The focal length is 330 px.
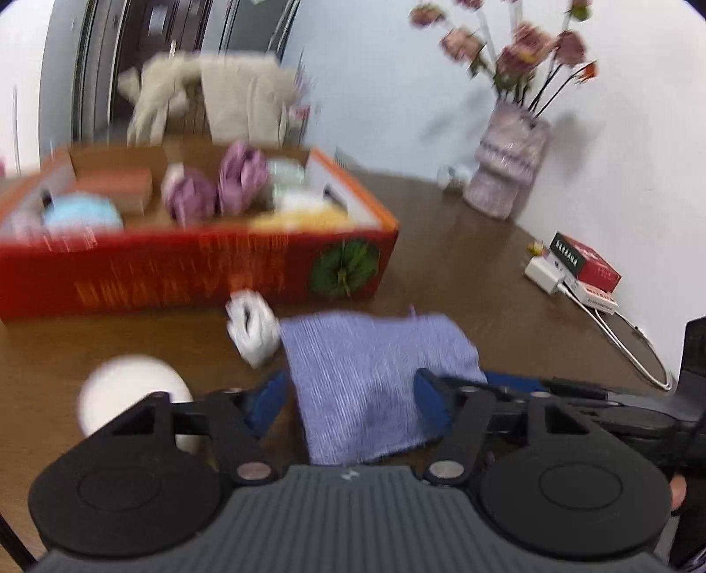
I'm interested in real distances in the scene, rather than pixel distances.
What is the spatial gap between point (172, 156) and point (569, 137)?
712 mm

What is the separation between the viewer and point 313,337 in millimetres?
185

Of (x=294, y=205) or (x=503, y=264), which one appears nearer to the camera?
(x=294, y=205)

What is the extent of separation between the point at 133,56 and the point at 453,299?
15.953ft

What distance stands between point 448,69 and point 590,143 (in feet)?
1.720

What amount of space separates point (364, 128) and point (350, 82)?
320mm

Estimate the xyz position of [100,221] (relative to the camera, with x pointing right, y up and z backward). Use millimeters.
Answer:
(-223, 65, -223)

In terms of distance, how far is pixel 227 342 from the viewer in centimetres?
21.0

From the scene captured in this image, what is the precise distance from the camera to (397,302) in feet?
0.992

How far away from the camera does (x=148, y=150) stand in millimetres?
310

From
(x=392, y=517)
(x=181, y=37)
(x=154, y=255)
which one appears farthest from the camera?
(x=181, y=37)

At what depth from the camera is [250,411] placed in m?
0.096

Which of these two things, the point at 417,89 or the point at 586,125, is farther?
the point at 417,89

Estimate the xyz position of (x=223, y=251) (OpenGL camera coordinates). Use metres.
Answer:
(-0.082, 0.028, -0.198)

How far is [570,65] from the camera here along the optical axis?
37.0 cm

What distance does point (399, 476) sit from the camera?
0.192ft

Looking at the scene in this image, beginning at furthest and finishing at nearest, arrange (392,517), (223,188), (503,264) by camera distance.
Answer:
(503,264)
(223,188)
(392,517)

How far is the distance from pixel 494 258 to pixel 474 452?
1.466 feet

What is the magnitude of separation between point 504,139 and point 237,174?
1.649ft

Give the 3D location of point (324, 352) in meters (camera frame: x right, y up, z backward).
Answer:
(-0.015, -0.032, -0.176)

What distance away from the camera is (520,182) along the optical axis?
59.8 cm

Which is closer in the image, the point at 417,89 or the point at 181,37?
the point at 417,89

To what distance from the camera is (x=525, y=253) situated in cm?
52.8
